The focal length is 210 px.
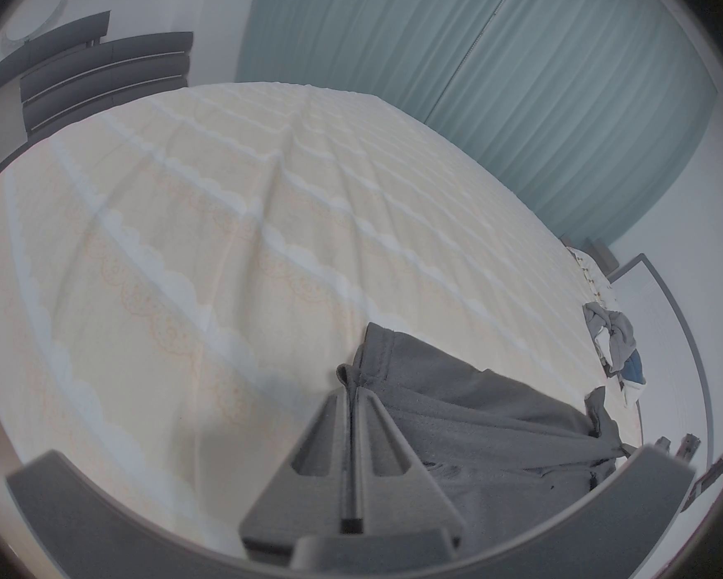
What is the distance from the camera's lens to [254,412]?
86mm

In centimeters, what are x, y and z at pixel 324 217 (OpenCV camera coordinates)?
(-3.1, -6.2, 17.7)

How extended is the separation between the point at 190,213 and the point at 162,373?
0.356 ft

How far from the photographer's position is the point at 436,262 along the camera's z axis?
216mm

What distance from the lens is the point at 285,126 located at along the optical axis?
9.62 inches

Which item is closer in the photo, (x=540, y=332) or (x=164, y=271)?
(x=164, y=271)

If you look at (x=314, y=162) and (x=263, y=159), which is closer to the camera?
(x=263, y=159)

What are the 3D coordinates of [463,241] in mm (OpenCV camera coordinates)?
(139, -65, 275)

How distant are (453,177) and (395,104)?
1115mm

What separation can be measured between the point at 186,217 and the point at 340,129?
32.9cm

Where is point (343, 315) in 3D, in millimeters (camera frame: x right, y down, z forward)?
(-11, 16, 136)

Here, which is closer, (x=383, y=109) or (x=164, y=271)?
(x=164, y=271)

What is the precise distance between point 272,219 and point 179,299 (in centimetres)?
8.8

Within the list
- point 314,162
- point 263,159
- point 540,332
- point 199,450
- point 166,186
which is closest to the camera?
point 199,450

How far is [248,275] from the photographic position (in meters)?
0.118

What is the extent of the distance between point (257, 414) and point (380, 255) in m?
0.146

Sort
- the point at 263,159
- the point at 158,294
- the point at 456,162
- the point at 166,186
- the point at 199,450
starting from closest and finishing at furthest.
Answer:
the point at 199,450 → the point at 158,294 → the point at 166,186 → the point at 263,159 → the point at 456,162

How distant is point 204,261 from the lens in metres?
0.110

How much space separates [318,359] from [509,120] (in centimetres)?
162.7

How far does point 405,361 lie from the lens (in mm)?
130

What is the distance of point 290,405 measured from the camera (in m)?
0.096

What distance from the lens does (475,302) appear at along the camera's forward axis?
0.696 ft

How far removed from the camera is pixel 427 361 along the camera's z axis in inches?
5.33
